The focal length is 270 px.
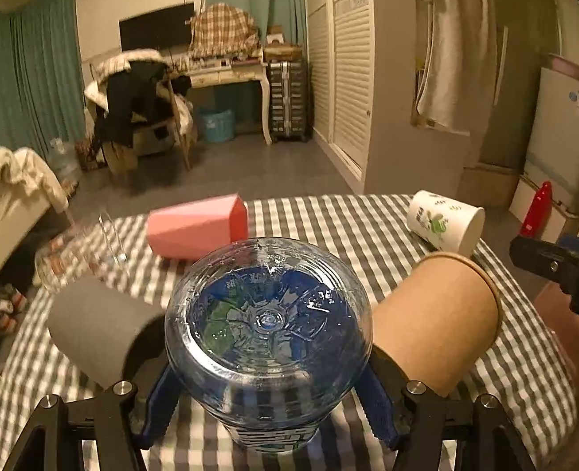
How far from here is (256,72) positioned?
6.141 ft

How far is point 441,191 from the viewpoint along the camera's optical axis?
135.8 cm

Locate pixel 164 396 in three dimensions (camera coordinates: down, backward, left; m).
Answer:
(0.051, -0.070, 0.040)

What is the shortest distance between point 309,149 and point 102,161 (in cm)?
190.5

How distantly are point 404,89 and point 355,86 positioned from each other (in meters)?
0.42

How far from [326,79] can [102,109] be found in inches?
60.06

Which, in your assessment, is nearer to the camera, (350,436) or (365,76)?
(350,436)

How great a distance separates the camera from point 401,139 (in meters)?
1.16

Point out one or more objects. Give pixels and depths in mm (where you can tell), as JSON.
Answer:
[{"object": "glass mug", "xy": [75, 253]}, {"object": "checked tablecloth", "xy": [322, 225], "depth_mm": 328}, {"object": "clear blue plastic cup", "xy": [267, 327]}, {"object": "brown paper cup", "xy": [434, 323], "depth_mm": 125}]

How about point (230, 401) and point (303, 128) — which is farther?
point (303, 128)

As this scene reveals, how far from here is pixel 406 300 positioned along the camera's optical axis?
0.474 feet

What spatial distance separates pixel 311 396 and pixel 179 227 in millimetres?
215

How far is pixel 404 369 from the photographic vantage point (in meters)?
0.11

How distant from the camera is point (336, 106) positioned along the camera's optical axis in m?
1.74

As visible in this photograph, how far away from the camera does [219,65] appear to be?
1854mm

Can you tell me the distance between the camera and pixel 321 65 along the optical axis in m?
1.82

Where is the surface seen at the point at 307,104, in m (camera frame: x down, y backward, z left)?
(-1.167, -2.225, -0.178)

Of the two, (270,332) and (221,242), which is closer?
(270,332)
